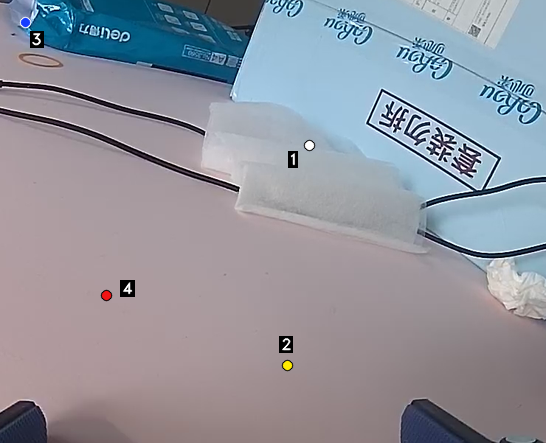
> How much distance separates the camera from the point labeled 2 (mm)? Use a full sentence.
In camera coordinates, the point labeled 2 has a depth of 205 mm.
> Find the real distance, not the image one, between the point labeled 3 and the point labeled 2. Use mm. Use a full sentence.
A string stretched from the point labeled 3 to the point labeled 2 would measure 484 mm.
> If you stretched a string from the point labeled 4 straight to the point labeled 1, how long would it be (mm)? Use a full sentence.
A string stretched from the point labeled 4 to the point labeled 1 would measure 233 mm.
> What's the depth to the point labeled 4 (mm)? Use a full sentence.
The z-distance from the camera to the point labeled 4 is 200 mm.
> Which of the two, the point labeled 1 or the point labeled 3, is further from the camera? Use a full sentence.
Comparing the point labeled 3 and the point labeled 1, the more distant object is the point labeled 3.
